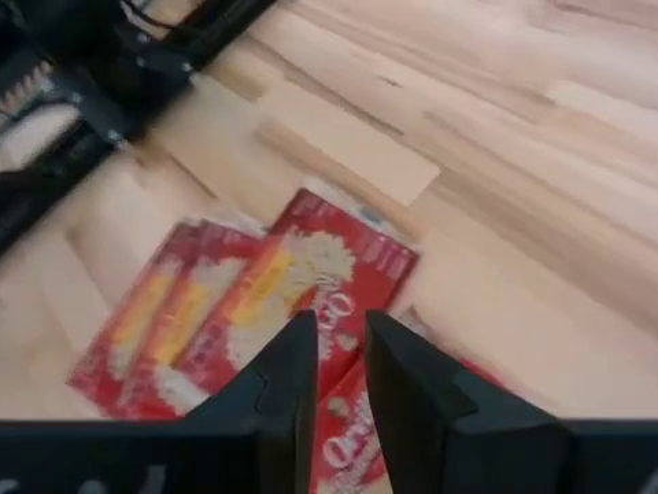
the top popcorn bag at pixel (331, 265) observed depth (mm) = 316
